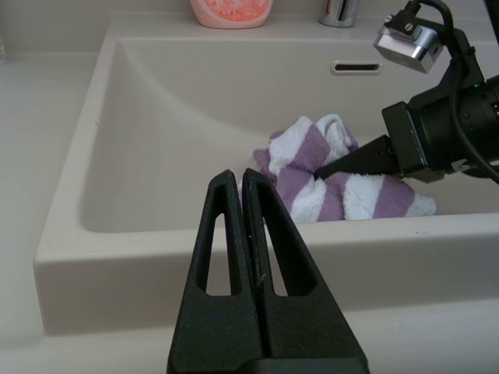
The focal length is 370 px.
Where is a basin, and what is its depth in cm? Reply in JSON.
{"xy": [198, 90], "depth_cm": 44.3}
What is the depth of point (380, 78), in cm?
46.7
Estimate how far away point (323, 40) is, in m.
0.444
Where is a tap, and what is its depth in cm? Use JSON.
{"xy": [344, 15], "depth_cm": 48.2}
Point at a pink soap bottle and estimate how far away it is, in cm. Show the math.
Location: (231, 8)
Edge pixels: (193, 8), (271, 8)
Size in the image = 271 - 193 = 78 px
Actual size ~ 9.8 cm
Distance from the camera = focal length * actual size / size in the image = 370 * 9.8 / 78 = 46.5 cm
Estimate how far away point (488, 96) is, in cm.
22.6
